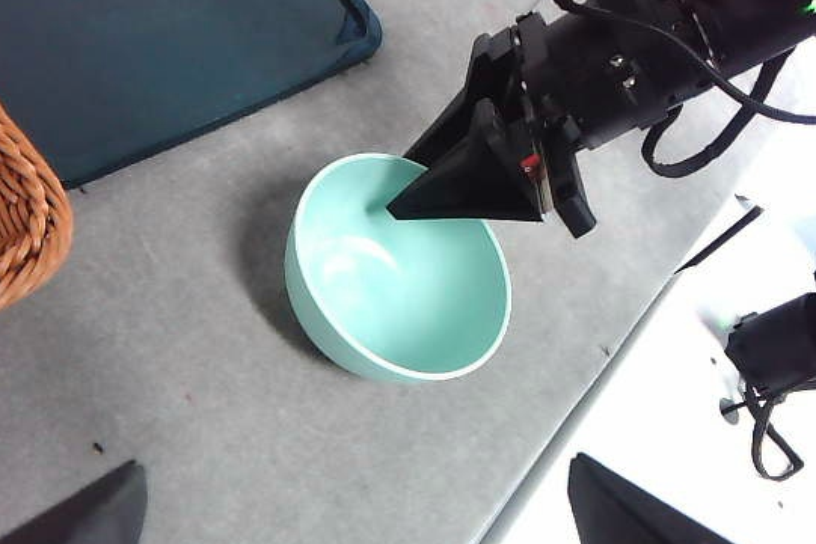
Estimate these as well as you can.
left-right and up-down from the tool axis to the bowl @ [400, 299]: right by 2.2 cm / down by 5.7 cm
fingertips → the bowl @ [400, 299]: 26.4 cm
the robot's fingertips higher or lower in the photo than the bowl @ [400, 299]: lower
